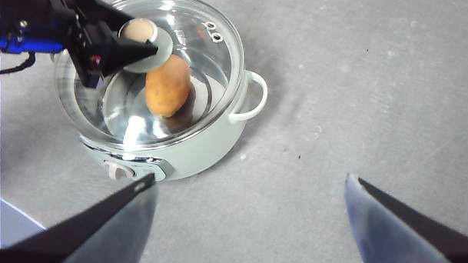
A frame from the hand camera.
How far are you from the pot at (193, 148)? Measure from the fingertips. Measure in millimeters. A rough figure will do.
roughly 297 mm

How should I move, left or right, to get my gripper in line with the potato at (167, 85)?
Left!

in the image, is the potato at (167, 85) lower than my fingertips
No.

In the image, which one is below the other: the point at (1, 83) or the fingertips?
The fingertips.

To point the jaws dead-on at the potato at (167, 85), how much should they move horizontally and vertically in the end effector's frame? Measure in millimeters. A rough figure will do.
112 mm left / 59 mm down.

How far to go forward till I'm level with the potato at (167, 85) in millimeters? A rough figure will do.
Approx. 333 mm.

